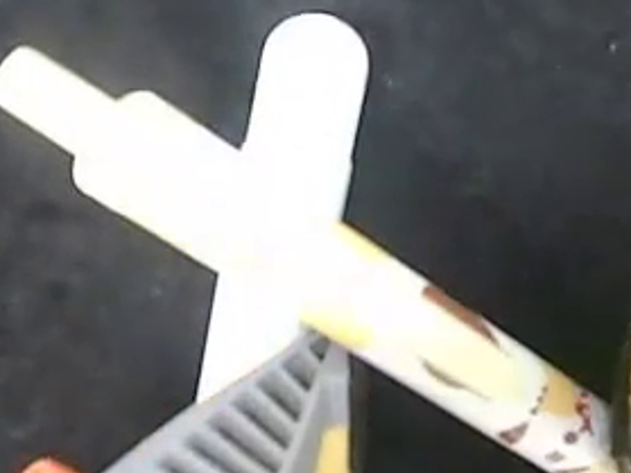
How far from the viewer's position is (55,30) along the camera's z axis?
12.5 cm

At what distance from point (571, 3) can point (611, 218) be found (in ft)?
0.101

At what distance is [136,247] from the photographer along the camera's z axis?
137 millimetres

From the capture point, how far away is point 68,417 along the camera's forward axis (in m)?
0.147

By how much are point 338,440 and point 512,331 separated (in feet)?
0.132

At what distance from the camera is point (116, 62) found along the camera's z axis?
0.127 m

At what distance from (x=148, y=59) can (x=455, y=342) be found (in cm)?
5.1

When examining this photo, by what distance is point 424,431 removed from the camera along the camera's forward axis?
14.7 cm

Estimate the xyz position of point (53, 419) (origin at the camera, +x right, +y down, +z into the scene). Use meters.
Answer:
(-0.035, 0.024, 0.147)

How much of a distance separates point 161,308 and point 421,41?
1.95 inches

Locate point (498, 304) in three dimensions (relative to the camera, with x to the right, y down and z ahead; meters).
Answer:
(0.026, 0.010, 0.144)

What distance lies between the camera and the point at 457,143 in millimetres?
133

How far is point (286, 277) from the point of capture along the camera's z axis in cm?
12.5

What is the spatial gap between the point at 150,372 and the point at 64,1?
0.167 feet

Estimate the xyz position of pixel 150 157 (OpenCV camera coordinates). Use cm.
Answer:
(-1.9, -0.9, 12.1)

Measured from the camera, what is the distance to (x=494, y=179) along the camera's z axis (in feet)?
0.444

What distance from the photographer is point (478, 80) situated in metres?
0.130

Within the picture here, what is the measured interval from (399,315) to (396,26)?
0.036 metres

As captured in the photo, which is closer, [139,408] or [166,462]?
[166,462]
